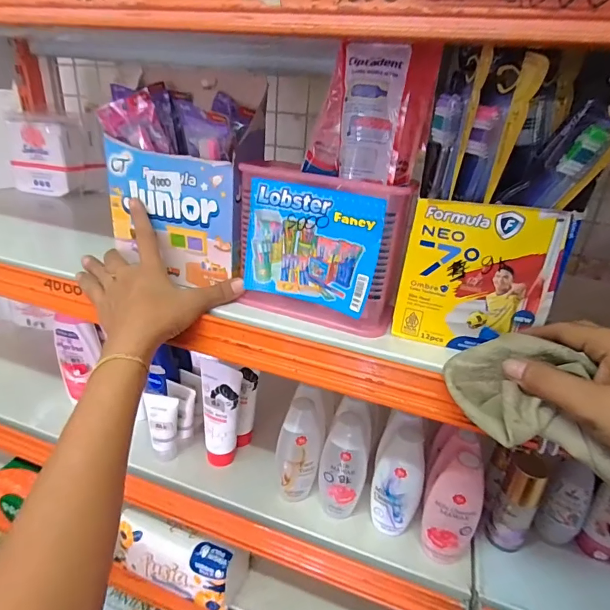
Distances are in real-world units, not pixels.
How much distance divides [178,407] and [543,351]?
0.409m

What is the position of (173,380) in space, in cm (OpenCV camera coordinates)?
(-17.6, 10.0, 54.5)

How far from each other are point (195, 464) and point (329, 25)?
0.512m

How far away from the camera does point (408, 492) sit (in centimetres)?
42.4

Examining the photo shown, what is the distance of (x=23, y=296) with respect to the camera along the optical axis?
434 mm

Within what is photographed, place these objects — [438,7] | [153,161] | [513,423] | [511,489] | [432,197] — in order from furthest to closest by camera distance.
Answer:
[511,489]
[153,161]
[432,197]
[513,423]
[438,7]

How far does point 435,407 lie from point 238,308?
0.198m

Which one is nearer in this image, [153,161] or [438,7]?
[438,7]

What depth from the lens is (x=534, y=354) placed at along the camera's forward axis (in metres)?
0.277

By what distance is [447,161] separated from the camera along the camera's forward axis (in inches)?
11.48

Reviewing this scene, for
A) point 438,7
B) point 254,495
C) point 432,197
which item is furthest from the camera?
point 254,495

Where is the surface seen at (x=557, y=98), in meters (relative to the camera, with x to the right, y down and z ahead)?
(0.174, -0.143, 0.282)

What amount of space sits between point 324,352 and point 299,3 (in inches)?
9.63

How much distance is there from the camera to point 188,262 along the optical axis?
0.409 m

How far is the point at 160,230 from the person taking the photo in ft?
1.316

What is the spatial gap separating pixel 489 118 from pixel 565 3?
6.5cm

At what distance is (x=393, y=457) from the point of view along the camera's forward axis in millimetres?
421

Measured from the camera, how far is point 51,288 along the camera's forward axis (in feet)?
1.393

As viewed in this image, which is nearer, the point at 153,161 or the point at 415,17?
the point at 415,17

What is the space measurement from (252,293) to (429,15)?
256mm

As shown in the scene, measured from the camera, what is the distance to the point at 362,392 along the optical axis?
0.334m

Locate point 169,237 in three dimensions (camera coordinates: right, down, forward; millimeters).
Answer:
(-134, -66, 403)

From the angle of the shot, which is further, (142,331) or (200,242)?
(200,242)
